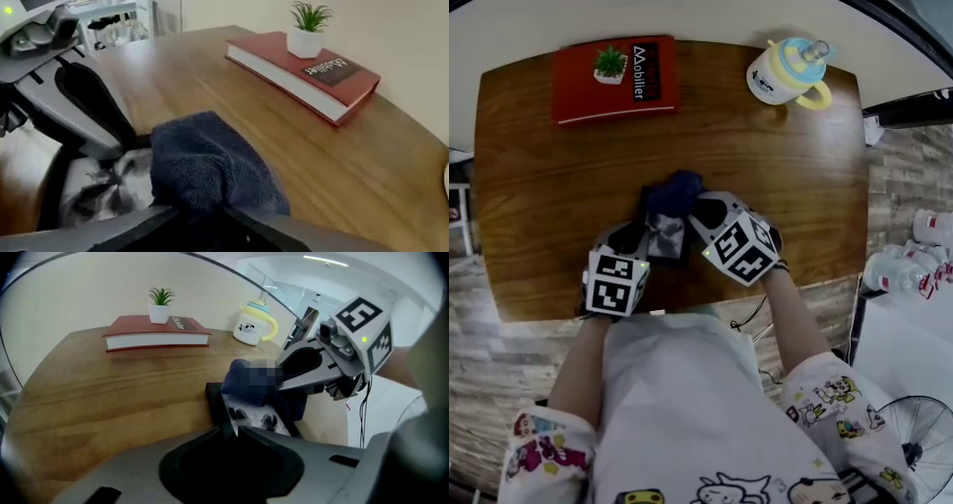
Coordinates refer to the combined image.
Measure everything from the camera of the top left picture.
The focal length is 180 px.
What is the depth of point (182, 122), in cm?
12.5
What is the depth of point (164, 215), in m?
0.069
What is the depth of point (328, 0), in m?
0.286
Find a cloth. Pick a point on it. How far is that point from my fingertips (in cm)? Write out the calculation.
Where the fingertips would meet: pixel (193, 200), depth ≈ 10.7 cm
Cloth: pixel (207, 158), depth ≈ 9.9 cm
Forward = object depth − fingertip depth = 9.9 − 10.7 = -0.8 cm
Right of the fingertips ≈ 0.8 cm
Down from the fingertips ≈ -2.9 cm
Straight-line distance = √(forward² + right² + down²) = √((-0.8)² + 0.8² + (-2.9)²) = 3.1 cm
